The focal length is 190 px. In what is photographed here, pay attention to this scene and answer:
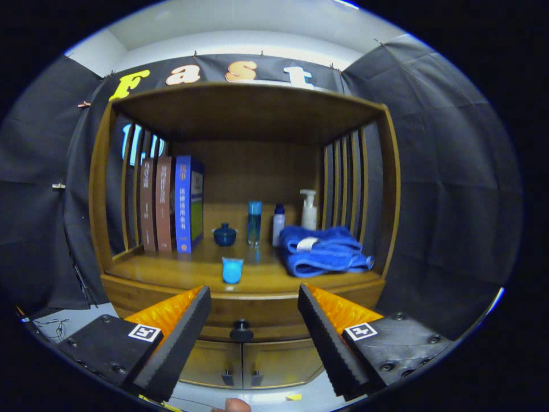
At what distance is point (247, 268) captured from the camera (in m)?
0.35

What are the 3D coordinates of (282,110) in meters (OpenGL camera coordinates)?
(0.021, 0.224, -0.338)

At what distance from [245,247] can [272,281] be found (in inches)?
8.12

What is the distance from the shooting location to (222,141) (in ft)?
1.84

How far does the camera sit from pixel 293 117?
368mm

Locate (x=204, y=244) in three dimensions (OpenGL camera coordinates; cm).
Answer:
(-19.4, -12.3, -48.7)

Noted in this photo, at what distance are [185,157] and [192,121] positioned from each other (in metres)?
0.10

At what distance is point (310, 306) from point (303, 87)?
0.33m

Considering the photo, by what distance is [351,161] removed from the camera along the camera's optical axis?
433 mm

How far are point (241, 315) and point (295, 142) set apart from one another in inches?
22.02

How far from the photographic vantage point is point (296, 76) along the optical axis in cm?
98.3

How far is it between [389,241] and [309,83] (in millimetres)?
1251

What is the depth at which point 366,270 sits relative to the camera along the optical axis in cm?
32.0

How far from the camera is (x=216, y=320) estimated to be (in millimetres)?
227

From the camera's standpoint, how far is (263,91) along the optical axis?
258 mm

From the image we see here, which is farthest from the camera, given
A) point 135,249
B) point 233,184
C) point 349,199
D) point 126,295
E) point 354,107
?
point 233,184

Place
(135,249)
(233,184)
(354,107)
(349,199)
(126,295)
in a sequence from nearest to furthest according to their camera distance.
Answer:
(126,295), (354,107), (135,249), (349,199), (233,184)

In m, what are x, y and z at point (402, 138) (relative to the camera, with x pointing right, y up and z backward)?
(0.636, 0.381, -0.695)

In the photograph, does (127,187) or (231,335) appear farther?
(127,187)

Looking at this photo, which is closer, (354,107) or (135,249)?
(354,107)

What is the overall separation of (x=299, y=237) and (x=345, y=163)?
0.26 m

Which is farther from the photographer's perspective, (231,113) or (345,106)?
(231,113)

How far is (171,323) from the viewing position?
0.07 m
